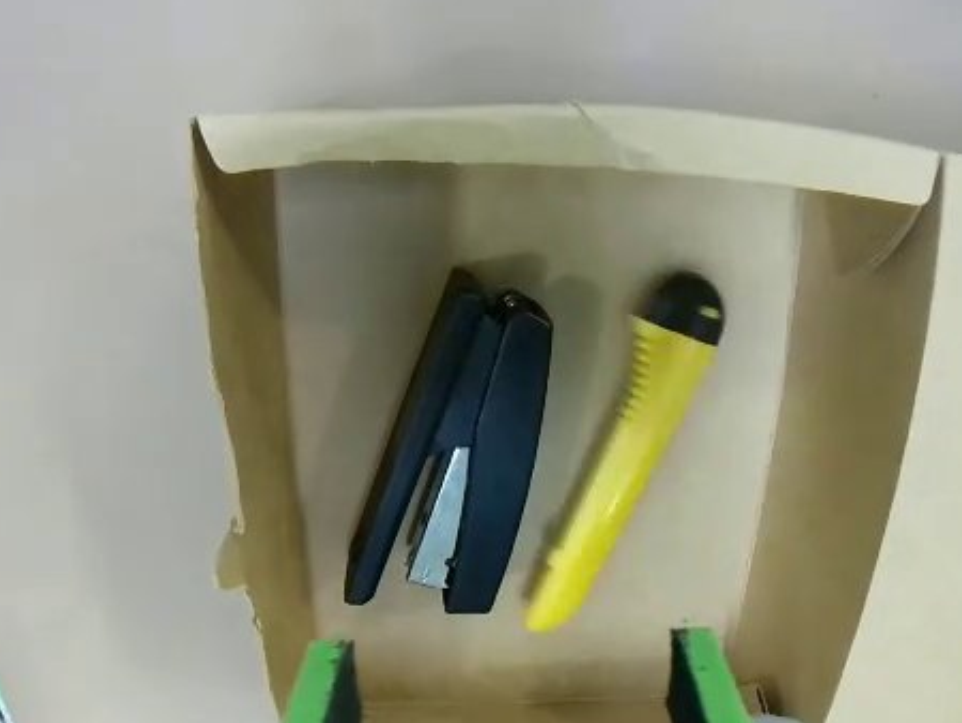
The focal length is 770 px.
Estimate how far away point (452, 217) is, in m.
0.247
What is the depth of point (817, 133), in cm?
15.9
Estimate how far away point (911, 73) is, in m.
0.229
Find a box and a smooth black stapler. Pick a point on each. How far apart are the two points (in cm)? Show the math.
Box: at (903, 482), depth ≈ 19.6 cm
Smooth black stapler: at (471, 407), depth ≈ 24.5 cm
Offset across the image ≈ 12.4 cm
Depth offset = 24.5 - 19.6 = 4.9 cm
Distance = sqrt(offset across the image^2 + depth offset^2) = sqrt(12.4^2 + 4.9^2) = 13.3 cm
